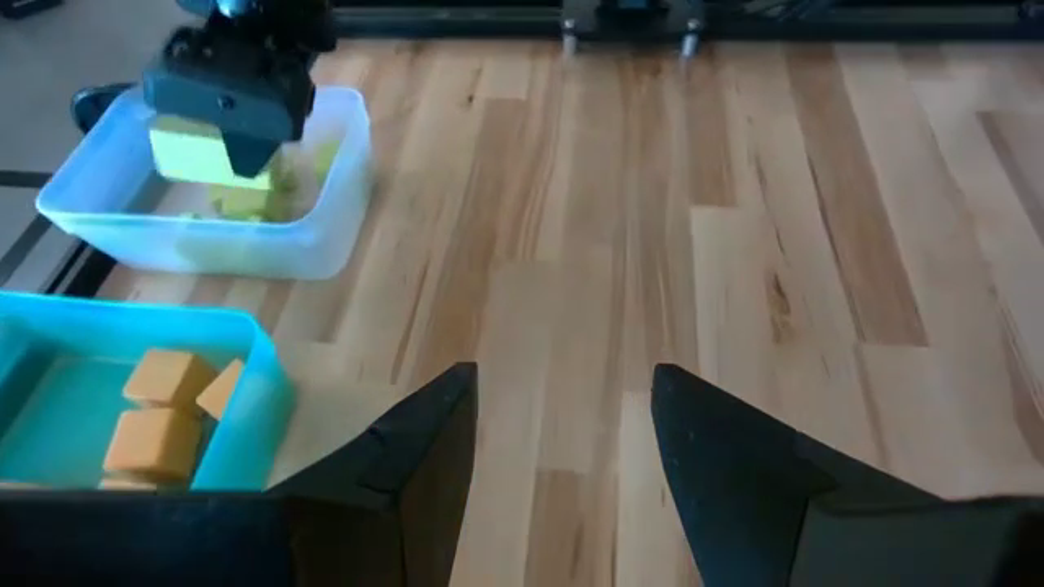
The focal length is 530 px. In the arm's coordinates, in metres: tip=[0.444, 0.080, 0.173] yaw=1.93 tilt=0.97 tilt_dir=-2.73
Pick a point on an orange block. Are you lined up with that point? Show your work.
Orange block: pixel (154, 445)
Where the gripper would land if it went straight down: (579, 553)
Error right in the picture ≈ -0.216 m
Error up in the picture ≈ 0.048 m
Picture right, in the arm's axes = (cos(yaw), sin(yaw)) = (cos(1.93), sin(1.93)) = (-0.352, 0.936)
Picture up, in the arm's axes = (-sin(yaw), cos(yaw)) = (-0.936, -0.352)
Move = error right × picture right + error up × picture up = -0.216 × (-0.352, 0.936) + 0.048 × (-0.936, -0.352) = (0.031, -0.219) m
New position = tip + move = (0.444, 0.080) + (0.031, -0.219) = (0.475, -0.139) m
Distance to move = √(0.031² + (-0.219)²) = 0.221 m
Lined up (within 0.02 m)? 0.221 ≥ 0.02, so no
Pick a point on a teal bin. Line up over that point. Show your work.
Teal bin: pixel (74, 341)
Where the gripper would land if it went straight down: (579, 553)
Error right in the picture ≈ -0.305 m
Error up in the picture ≈ 0.120 m
Picture right, in the arm's axes = (cos(yaw), sin(yaw)) = (cos(1.93), sin(1.93)) = (-0.352, 0.936)
Picture up, in the arm's axes = (-sin(yaw), cos(yaw)) = (-0.936, -0.352)
Move = error right × picture right + error up × picture up = -0.305 × (-0.352, 0.936) + 0.120 × (-0.936, -0.352) = (-0.005, -0.328) m
New position = tip + move = (0.444, 0.080) + (-0.005, -0.328) = (0.439, -0.248) m
Distance to move = √((-0.005)² + (-0.328)²) = 0.328 m
Already lined up (within 0.02 m)? 0.328 ≥ 0.02, so no
